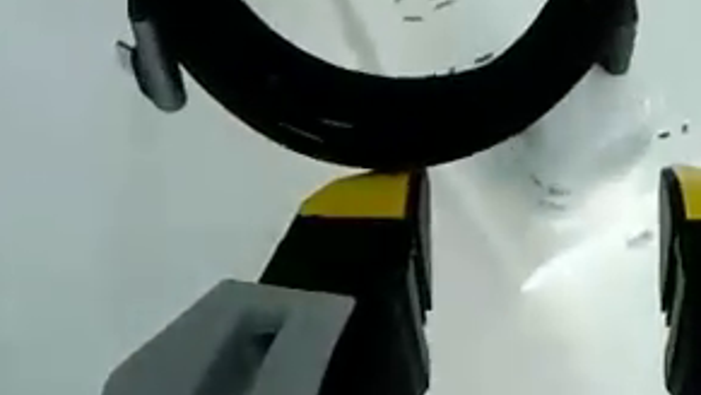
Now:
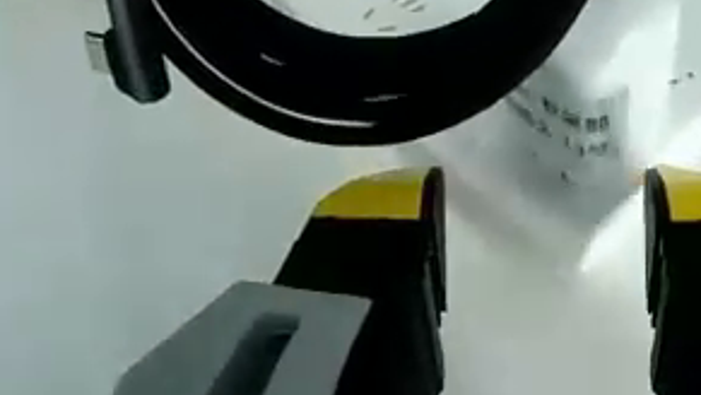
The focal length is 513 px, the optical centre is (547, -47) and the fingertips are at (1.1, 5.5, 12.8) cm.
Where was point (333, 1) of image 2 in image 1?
out of view
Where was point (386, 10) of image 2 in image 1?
out of view
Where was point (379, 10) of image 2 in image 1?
out of view
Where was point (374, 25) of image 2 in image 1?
[402, 12]
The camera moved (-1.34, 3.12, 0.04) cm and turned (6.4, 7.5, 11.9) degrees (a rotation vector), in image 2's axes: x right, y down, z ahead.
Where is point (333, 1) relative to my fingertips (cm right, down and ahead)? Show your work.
Same point in image 1: out of view, so can't triangulate
Depth by eye ≈ 21.6 cm
Right of the camera ≈ -9.6 cm
Down from the camera ≈ 2.1 cm
From the fingertips = (right, down, depth) - fingertips = (-9.6, 2.1, 21.6) - (1.1, 5.5, 12.8) = (-10.7, -3.4, 8.8) cm
Between the fingers? no
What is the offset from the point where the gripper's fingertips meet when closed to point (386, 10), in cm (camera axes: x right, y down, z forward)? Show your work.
Same point in image 1: out of view, so can't triangulate
Depth by eye ≈ 20.6 cm
Right of the camera ≈ -6.7 cm
Down from the camera ≈ 2.4 cm
From the fingertips = (right, down, depth) - fingertips = (-6.7, 2.4, 20.6) - (1.1, 5.5, 12.8) = (-7.8, -3.1, 7.8) cm
Between the fingers? no
